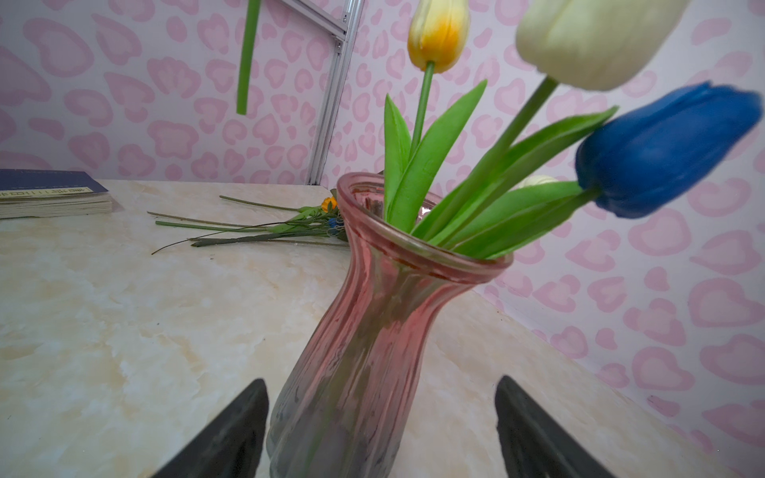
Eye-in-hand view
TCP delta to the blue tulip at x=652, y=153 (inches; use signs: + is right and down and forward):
(3.3, -2.9, 0.9)
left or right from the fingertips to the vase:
left
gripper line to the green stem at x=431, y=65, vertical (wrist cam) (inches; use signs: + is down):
-4.0
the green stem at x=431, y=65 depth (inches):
6.0
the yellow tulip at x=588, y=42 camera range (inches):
2.5
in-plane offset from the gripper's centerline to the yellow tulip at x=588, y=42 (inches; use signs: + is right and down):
(2.0, -3.9)
